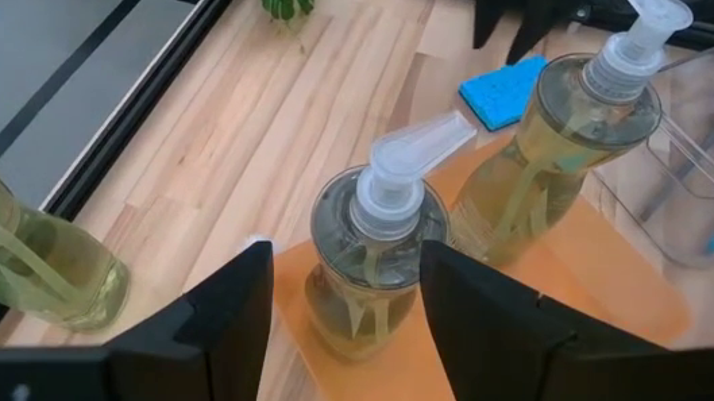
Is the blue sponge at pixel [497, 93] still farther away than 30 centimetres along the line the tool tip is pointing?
Yes.

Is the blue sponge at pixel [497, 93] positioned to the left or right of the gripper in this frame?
right

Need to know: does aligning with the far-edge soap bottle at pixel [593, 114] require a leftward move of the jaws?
No.

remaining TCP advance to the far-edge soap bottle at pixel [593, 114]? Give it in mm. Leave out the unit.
121

